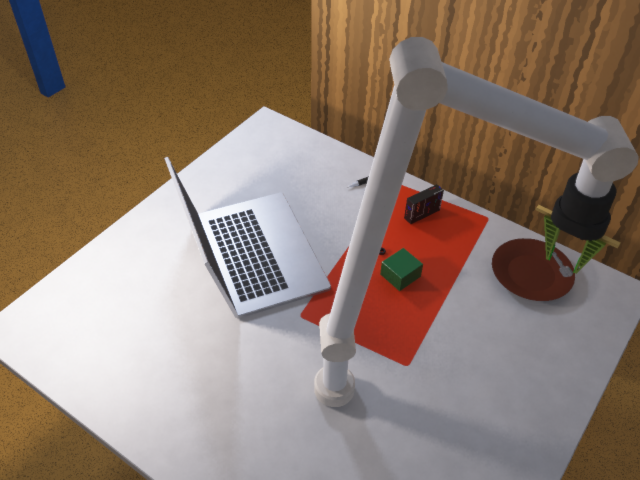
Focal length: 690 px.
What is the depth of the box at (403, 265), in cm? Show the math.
True size ≈ 7.9 cm
Opposite edges: (389, 282), (412, 256)
Apparent size = √((412 − 389)² + (282 − 256)²) = 35 px
Depth = focal length × true size ÷ apparent size = 690 × 7.9 ÷ 35 = 155.7 cm
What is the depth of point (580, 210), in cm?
98.9
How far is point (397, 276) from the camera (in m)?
1.525
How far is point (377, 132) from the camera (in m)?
2.148
